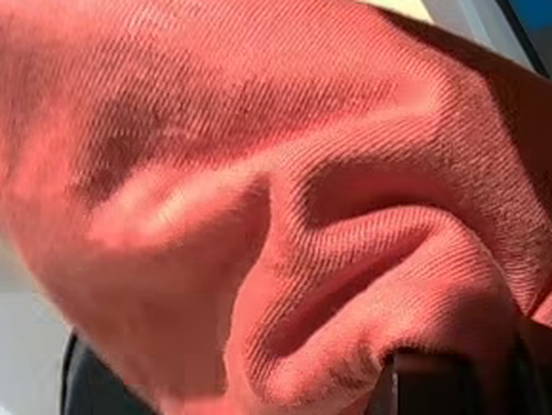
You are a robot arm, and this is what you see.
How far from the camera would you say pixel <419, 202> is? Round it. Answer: 10 cm
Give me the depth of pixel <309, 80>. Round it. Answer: 11 cm
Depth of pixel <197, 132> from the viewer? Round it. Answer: 11 cm
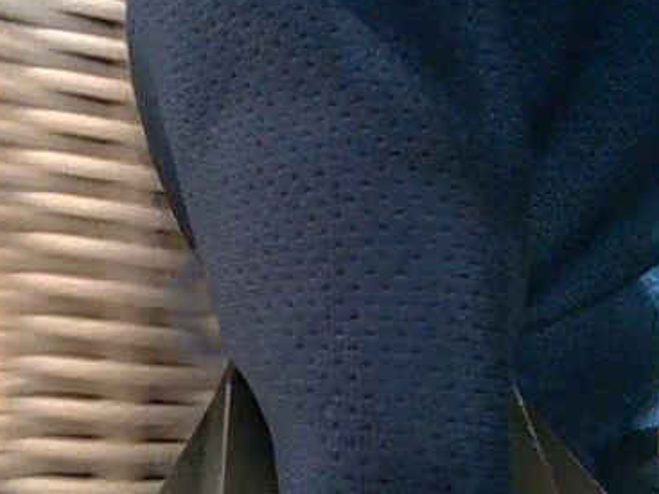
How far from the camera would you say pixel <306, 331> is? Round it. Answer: 7 cm
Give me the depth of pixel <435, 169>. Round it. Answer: 7 cm
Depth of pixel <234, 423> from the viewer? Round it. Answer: 9 cm
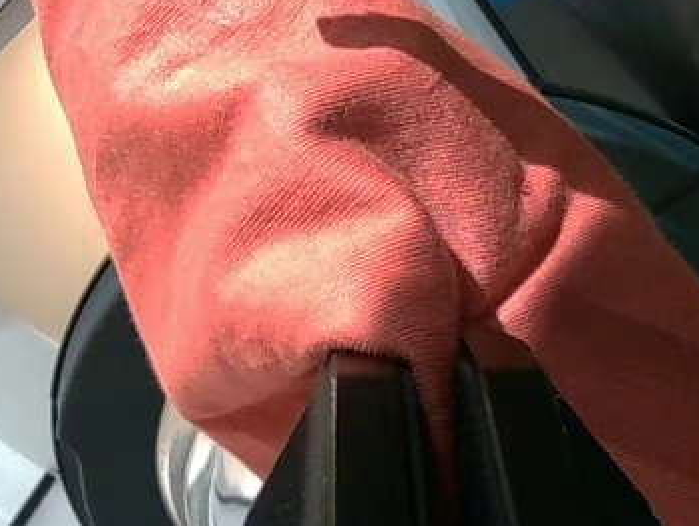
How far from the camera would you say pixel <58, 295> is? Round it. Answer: 87 cm
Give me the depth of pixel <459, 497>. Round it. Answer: 9 cm
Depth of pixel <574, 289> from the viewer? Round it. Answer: 10 cm
